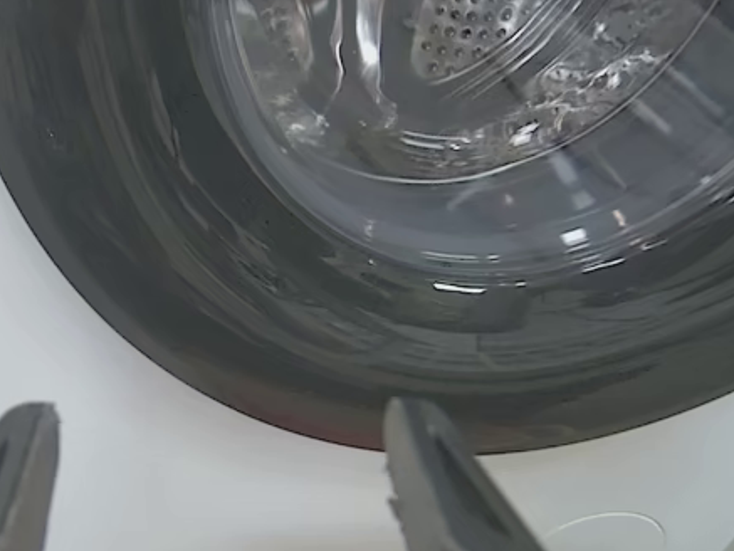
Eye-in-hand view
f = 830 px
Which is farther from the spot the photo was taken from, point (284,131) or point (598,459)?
point (598,459)
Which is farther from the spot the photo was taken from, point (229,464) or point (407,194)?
point (229,464)
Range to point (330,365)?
about 41.8 cm
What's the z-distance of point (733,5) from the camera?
about 40.7 cm
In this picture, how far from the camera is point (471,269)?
about 42.7 cm
